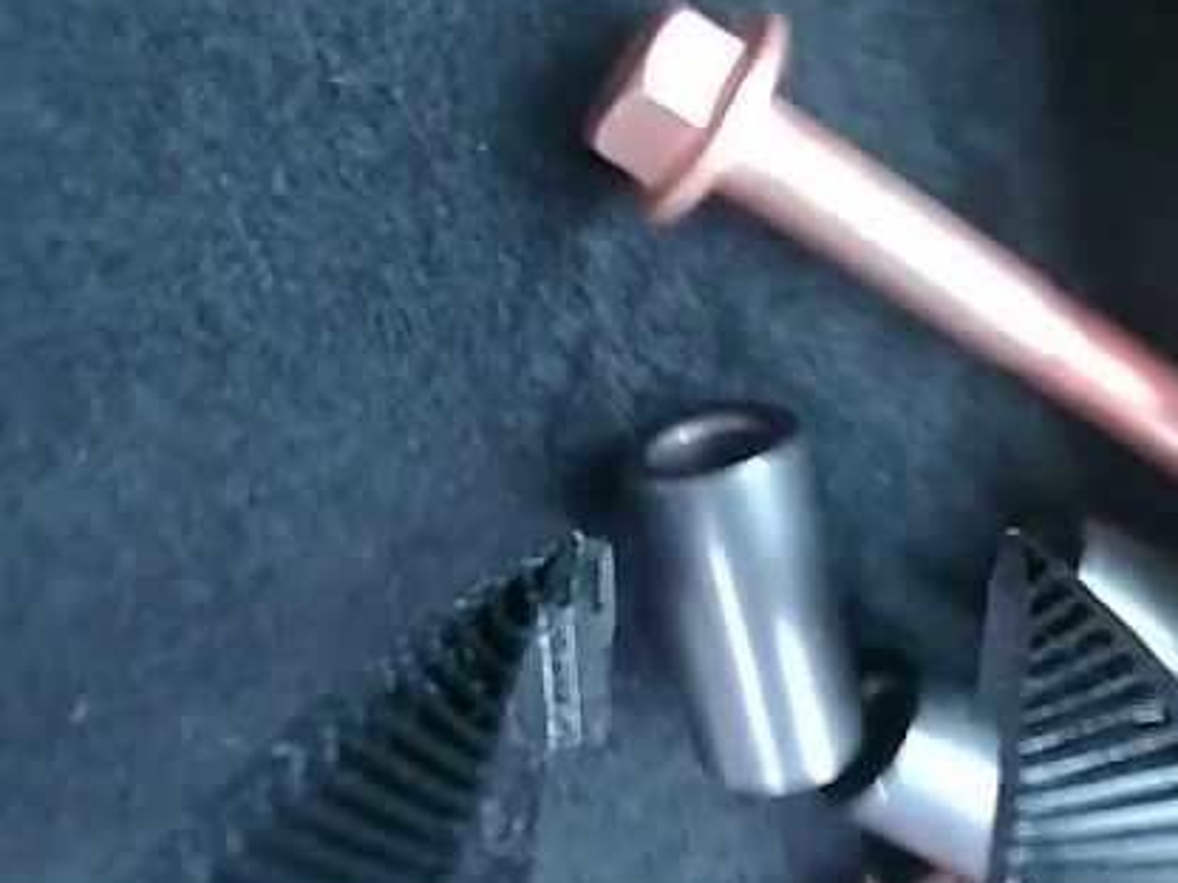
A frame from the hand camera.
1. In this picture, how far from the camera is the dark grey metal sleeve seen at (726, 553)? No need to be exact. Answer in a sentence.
It's about 5 inches away.
